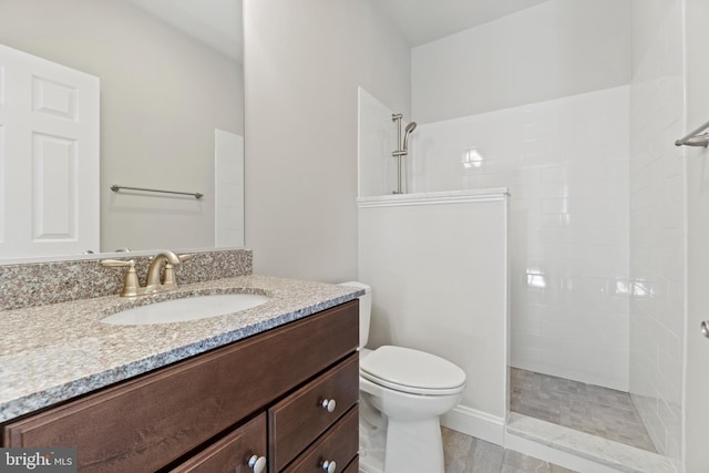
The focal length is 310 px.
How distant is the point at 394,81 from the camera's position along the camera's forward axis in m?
2.54

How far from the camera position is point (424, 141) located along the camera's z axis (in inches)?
109

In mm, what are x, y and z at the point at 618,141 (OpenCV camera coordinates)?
(1725, -622, 2035)

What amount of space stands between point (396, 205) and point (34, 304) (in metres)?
1.56

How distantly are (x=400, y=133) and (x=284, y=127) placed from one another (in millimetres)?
1340

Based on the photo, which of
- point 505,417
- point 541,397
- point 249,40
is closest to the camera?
point 249,40

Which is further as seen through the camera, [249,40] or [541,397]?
[541,397]

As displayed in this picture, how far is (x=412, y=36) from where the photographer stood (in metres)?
2.66

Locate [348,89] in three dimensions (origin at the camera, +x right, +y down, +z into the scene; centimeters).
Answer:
(-4, -91, 193)

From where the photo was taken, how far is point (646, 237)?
1.65m

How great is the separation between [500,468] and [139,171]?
6.17ft

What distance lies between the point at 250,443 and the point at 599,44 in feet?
9.52

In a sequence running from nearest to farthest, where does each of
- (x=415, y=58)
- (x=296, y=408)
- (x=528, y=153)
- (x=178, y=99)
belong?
(x=296, y=408) → (x=178, y=99) → (x=528, y=153) → (x=415, y=58)

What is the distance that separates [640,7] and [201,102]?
7.71 feet

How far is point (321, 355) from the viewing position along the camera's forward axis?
78 centimetres

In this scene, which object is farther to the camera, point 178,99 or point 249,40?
point 249,40

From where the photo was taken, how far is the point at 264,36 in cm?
137

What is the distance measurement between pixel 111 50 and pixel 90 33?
53 millimetres

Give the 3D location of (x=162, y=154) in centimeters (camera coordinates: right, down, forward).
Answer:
(-62, -27, 101)

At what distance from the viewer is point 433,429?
130 centimetres

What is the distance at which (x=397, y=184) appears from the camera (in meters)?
2.57

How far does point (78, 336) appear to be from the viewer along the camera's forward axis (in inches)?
21.0

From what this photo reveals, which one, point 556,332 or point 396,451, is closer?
point 396,451
